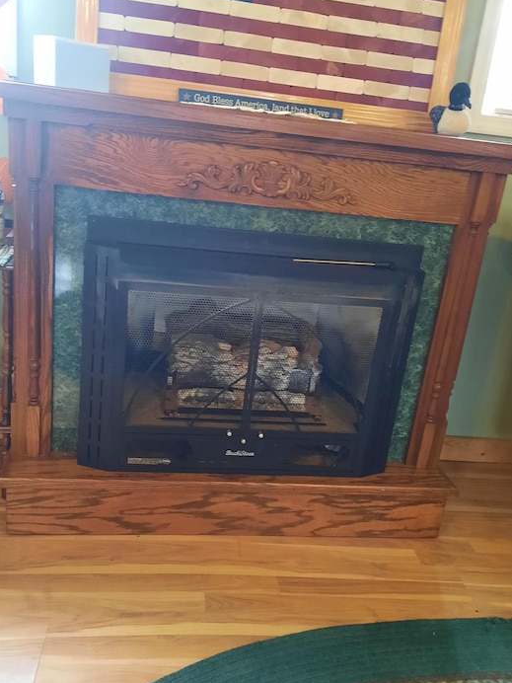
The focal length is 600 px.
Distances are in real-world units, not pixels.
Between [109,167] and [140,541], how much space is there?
0.92 m

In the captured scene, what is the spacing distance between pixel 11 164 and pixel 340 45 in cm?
92

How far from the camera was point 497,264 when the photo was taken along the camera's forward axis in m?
1.90

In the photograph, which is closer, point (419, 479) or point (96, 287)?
point (96, 287)

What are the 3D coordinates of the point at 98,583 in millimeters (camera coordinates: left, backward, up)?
(360, -1387, -550)

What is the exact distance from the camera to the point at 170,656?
1.23 meters

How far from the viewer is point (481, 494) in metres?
1.94

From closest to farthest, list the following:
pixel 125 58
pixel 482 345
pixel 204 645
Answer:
pixel 204 645
pixel 125 58
pixel 482 345

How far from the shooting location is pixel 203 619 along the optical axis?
1327 mm

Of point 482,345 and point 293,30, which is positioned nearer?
point 293,30

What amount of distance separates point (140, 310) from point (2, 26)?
814 millimetres

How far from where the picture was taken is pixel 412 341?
1.60 m

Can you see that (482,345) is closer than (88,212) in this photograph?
No

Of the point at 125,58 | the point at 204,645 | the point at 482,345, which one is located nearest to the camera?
the point at 204,645

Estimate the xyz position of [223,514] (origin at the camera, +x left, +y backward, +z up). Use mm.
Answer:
(85, -1581, -450)

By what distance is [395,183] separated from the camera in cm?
143

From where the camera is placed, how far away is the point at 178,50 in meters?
1.54

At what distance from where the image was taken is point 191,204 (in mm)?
1401

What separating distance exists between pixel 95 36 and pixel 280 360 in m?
0.95

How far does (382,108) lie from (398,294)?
55cm

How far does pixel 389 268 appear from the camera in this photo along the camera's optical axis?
1486mm

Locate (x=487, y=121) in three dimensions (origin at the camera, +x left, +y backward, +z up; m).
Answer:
(-0.68, -1.75, 0.65)

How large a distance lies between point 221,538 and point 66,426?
496 millimetres
